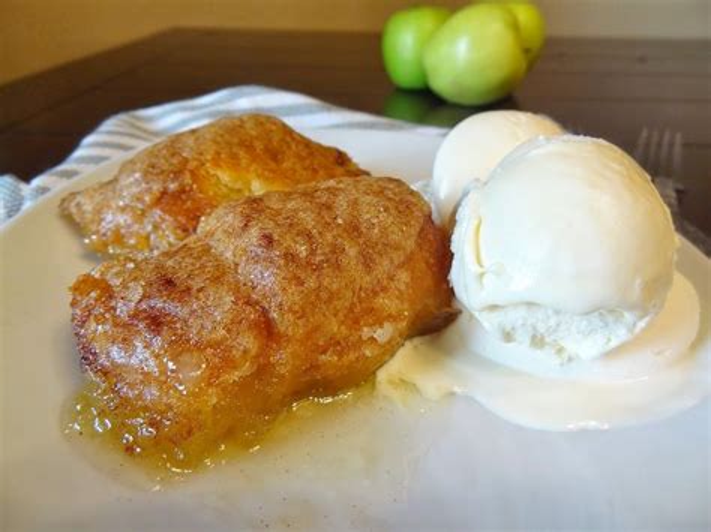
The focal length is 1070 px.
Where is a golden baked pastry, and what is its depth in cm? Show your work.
Position in the image: (260, 312)
Edges: (98, 381), (440, 231)
Apparent size = √((440 - 98)² + (381 - 231)²) = 373 px
Physical size ≈ 9.3 cm
Depth = focal length × physical size / apparent size = 1070 × 9.3 / 373 = 26.7 cm
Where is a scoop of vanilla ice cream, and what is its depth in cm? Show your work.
Position in the image: (564, 249)
Edges: (450, 279), (669, 219)
Apparent size = √((669 - 450)² + (279 - 219)²) = 227 px
Physical size ≈ 5.6 cm
Depth = focal length × physical size / apparent size = 1070 × 5.6 / 227 = 26.4 cm
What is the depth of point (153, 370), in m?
0.254
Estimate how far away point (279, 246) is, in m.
0.268
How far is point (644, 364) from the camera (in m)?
0.270
